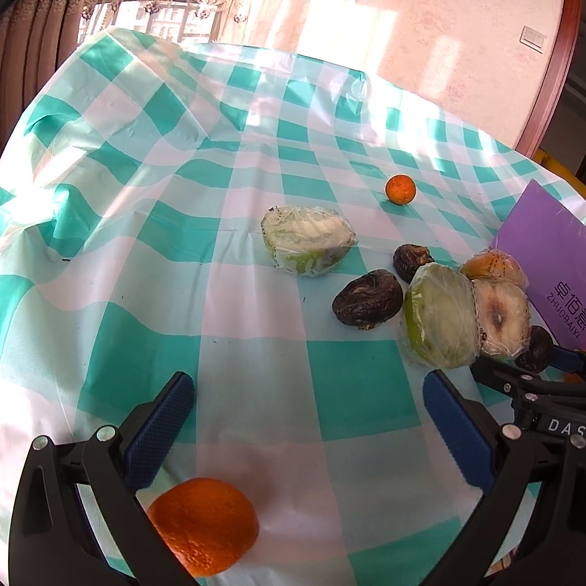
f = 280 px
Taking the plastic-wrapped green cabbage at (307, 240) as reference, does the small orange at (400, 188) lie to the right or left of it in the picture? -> Right
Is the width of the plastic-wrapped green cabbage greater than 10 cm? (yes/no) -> No
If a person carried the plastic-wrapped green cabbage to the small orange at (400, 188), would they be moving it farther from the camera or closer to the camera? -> Farther
